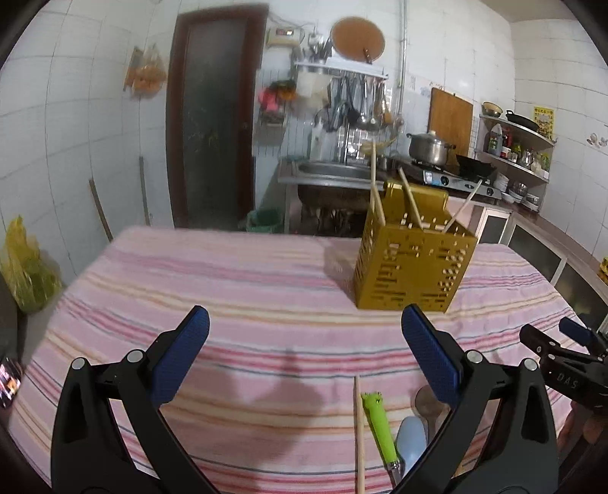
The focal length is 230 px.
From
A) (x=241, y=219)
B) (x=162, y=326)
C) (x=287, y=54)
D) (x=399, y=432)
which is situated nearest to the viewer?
(x=399, y=432)

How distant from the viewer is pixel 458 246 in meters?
0.259

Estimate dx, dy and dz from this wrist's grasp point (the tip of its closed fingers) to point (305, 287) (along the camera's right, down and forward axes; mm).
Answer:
(2, 33, 210)

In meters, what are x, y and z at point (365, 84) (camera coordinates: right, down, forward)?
(0.388, -0.989, 1.197)

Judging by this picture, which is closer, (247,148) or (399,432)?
(399,432)

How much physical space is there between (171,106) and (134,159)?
457 mm

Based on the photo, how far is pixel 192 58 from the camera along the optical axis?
107.7 cm

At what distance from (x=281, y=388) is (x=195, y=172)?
1609 millimetres

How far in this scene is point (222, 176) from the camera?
150.6 cm

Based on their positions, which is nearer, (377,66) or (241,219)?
(377,66)

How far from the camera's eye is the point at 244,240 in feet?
1.450

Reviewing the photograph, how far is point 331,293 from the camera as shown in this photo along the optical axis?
0.334m

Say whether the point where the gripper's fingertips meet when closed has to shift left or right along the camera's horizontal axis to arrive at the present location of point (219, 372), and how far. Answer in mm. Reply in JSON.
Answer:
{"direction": "left", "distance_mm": 86}

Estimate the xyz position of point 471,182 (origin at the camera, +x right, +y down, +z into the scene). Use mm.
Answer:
(991, -347, 1097)

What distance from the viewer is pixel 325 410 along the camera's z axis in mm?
181

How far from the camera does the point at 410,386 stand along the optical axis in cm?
20.0

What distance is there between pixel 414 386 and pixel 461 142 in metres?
1.900

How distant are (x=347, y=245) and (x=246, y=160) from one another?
4.024ft

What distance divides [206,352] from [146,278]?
0.571 ft

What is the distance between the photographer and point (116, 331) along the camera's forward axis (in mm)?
206

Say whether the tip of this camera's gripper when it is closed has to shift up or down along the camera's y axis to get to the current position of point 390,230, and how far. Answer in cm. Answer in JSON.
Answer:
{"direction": "up", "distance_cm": 4.8}

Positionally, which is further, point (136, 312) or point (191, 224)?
point (191, 224)

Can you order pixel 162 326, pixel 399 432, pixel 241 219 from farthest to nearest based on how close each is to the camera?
pixel 241 219, pixel 162 326, pixel 399 432

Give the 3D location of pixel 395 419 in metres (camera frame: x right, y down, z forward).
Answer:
(0.089, 0.174, 0.168)

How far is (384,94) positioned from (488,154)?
0.999 metres

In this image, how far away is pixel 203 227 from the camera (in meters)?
1.684

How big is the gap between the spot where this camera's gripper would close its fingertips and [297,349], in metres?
0.143
